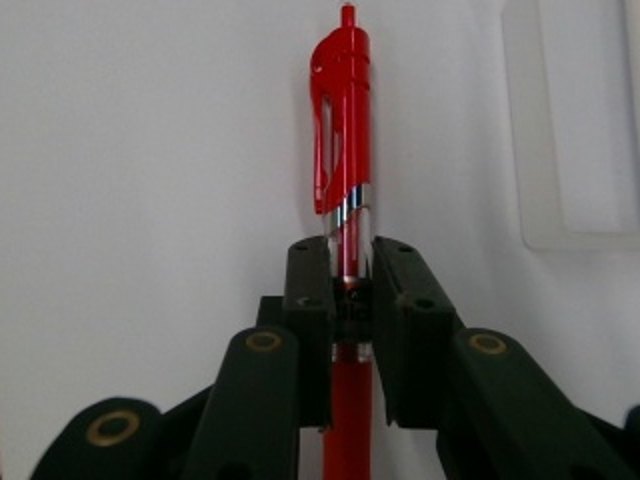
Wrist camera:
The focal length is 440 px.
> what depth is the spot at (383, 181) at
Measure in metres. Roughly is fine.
0.12 m
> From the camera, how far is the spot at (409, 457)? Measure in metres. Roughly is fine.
0.10 m
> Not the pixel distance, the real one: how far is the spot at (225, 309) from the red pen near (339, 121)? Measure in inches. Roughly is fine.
2 in
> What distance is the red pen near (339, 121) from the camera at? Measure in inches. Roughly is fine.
4 in
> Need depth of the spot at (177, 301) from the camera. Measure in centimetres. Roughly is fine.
11 cm
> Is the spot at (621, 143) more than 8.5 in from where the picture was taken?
no
